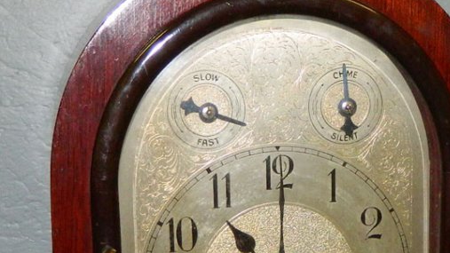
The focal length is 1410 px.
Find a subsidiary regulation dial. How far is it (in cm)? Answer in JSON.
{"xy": [207, 109], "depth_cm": 70.6}
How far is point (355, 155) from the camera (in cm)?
72.9
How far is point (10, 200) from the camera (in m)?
0.853
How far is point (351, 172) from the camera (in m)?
0.732
